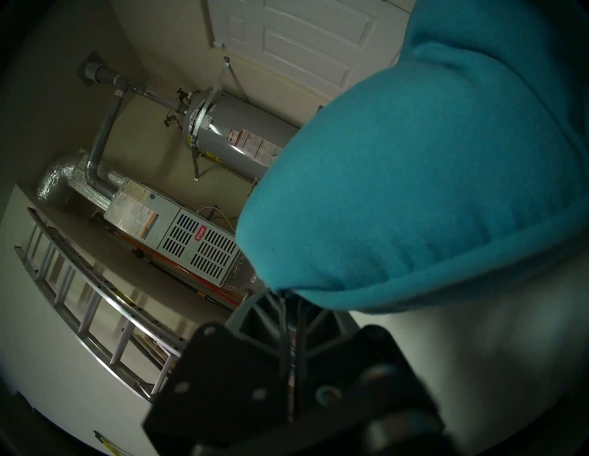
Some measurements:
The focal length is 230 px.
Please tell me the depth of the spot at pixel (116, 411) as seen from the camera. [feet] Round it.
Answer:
4 ft.
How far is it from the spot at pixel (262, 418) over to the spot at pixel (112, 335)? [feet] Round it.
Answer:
6 ft.
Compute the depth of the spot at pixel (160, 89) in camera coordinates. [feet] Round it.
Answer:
8 ft.
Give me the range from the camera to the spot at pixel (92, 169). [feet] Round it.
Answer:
5 ft.
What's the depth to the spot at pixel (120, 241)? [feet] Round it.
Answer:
7 ft.
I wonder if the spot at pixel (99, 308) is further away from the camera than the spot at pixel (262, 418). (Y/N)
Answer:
Y.
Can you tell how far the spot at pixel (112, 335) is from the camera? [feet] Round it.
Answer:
4 ft.
